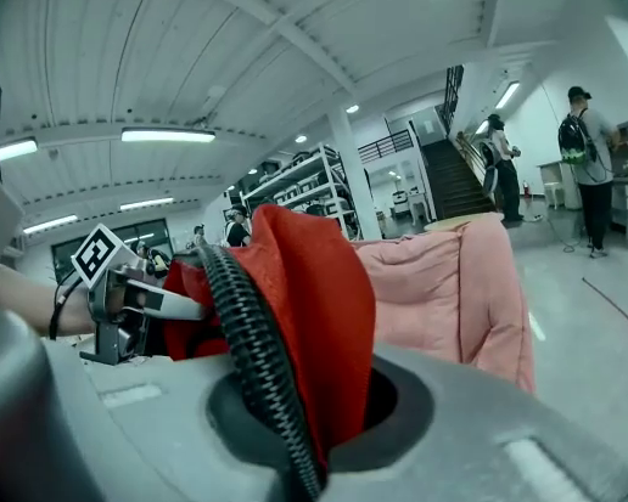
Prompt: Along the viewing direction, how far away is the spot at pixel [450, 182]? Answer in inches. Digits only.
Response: 149.7

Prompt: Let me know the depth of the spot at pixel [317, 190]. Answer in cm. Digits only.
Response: 248.3

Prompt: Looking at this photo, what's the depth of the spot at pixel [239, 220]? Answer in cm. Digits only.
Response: 227.7

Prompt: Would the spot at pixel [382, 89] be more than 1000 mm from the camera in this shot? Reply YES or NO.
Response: YES

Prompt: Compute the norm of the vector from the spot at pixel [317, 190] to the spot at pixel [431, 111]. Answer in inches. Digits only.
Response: 203.2

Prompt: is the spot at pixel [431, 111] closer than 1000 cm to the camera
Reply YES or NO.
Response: YES

